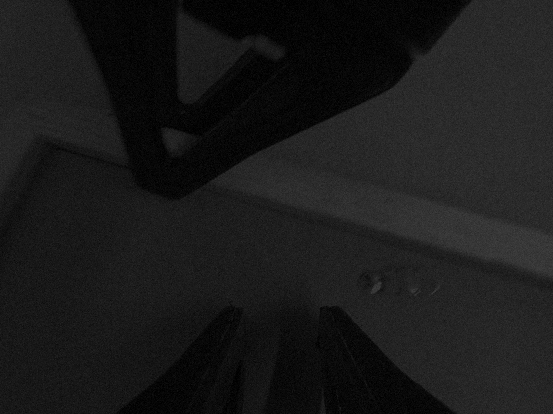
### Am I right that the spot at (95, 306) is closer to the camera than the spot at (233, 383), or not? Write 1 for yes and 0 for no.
0

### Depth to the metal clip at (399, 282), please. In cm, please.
11.3

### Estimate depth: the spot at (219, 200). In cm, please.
12.2

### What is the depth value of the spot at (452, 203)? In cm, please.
12.5

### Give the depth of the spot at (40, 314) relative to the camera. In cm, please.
11.0

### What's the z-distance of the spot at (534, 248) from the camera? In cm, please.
11.1

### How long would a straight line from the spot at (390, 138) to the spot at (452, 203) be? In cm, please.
3.4

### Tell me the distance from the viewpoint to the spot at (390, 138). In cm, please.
13.2

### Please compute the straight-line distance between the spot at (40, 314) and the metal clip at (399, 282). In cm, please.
12.0

